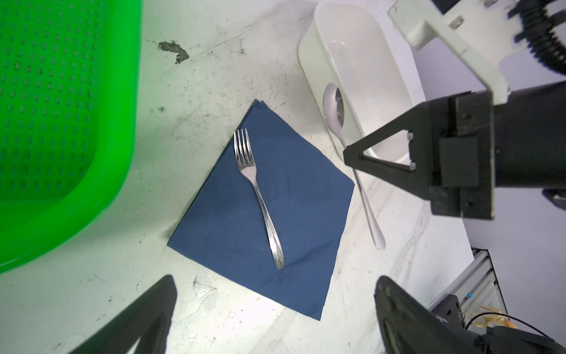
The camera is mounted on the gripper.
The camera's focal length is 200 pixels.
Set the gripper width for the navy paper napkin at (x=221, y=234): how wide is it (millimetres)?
I'd estimate 202 mm.
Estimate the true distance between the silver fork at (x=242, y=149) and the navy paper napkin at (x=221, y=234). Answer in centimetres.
About 9.7 cm, straight-line.
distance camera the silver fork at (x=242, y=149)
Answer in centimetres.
Approximately 24.9 cm.
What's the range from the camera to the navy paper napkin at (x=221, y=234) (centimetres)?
It's about 22.1 cm away.
